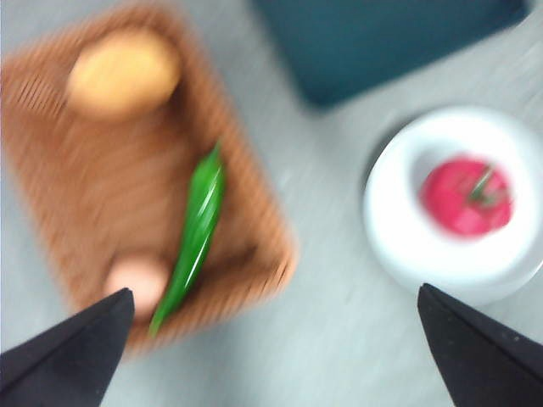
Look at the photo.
**If the robot must leave behind whichever item appears nearer the top of the photo, which of the egg located at (x=142, y=271) or the tomato located at (x=464, y=194) does it take?**
The egg

**If a robot asked for the item further left, in the camera's view, chose wrongly, which did it take, the tomato located at (x=464, y=194) or the green pepper located at (x=206, y=190)?**
The tomato

**If the green pepper located at (x=206, y=190) were shoved sideways into the tomato located at (x=464, y=194), which side of the green pepper located at (x=206, y=190) would take the hit, right or left, as the camera sees it?**
Right

**With y pointing up, when moving the mouse from the egg located at (x=142, y=271) to the green pepper located at (x=206, y=190), is the vertical offset negative or positive?**
Positive

